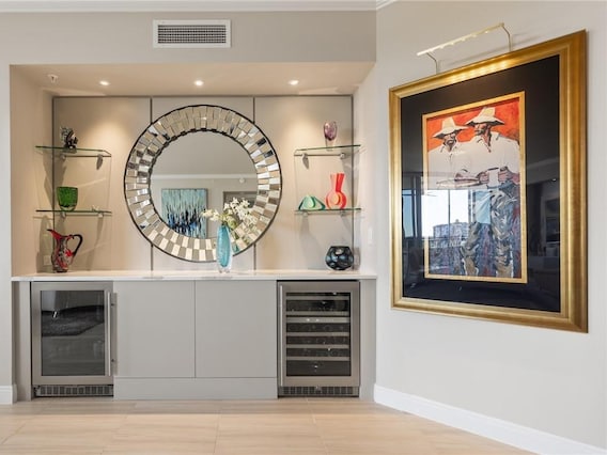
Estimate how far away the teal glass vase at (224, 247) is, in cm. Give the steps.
Edges: (224, 223), (224, 271)
Real span ≈ 36.2 cm
Apparent span = 271 − 223 = 48 px
Focal length ≈ 470 px
Depth = focal length × real span ÷ apparent span = 470 × 36.2 ÷ 48 = 354.5 cm
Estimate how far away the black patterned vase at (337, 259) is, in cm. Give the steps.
Edges: (324, 258), (354, 258)
Real span ≈ 22.5 cm
Apparent span = 354 − 324 = 30 px
Depth = focal length × real span ÷ apparent span = 470 × 22.5 ÷ 30 = 352.5 cm
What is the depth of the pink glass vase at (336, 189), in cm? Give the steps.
Edges: (336, 172), (336, 209)
Real span ≈ 29.0 cm
Apparent span = 209 − 172 = 37 px
Depth = focal length × real span ÷ apparent span = 470 × 29.0 ÷ 37 = 368.4 cm
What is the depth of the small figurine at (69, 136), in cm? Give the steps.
Edges: (68, 127), (68, 148)
Real span ≈ 17.0 cm
Apparent span = 148 − 127 = 21 px
Depth = focal length × real span ÷ apparent span = 470 × 17.0 ÷ 21 = 380.5 cm
